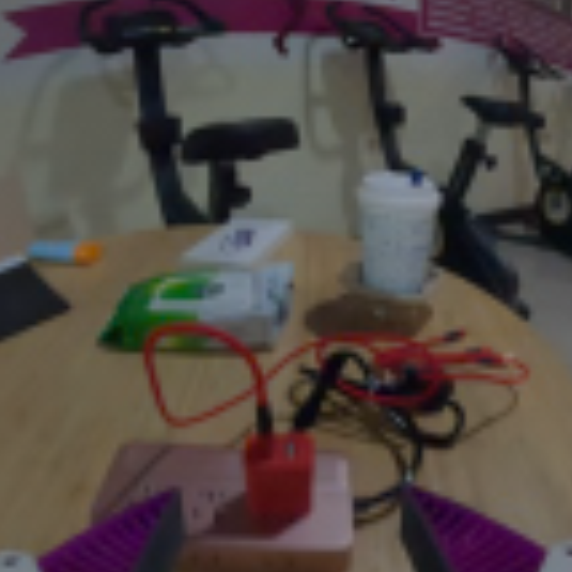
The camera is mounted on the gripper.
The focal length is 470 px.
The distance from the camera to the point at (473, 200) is 10 feet.
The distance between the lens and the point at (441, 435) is 1 foot.
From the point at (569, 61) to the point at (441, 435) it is 14 feet.
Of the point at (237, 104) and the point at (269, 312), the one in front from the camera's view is the point at (269, 312).
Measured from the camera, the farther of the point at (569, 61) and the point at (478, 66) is the point at (569, 61).
